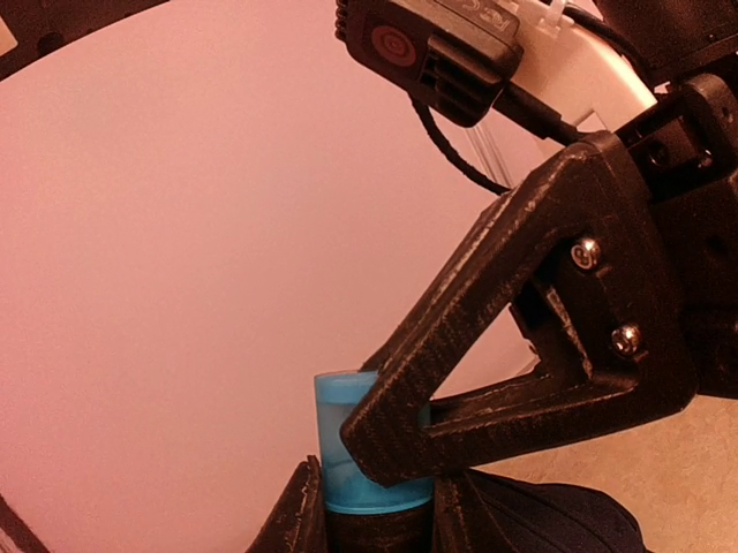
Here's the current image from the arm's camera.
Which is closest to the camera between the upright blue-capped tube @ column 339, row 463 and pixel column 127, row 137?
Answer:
upright blue-capped tube @ column 339, row 463
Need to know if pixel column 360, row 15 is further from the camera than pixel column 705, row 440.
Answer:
No
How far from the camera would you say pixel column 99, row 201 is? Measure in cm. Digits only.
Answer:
52.3
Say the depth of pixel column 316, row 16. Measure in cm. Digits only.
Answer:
65.4
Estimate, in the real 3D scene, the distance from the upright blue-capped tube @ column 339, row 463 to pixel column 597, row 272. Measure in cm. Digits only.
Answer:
6.5
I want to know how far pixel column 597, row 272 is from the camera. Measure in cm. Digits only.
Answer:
6.7
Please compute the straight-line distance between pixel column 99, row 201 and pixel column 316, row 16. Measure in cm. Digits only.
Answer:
50.5
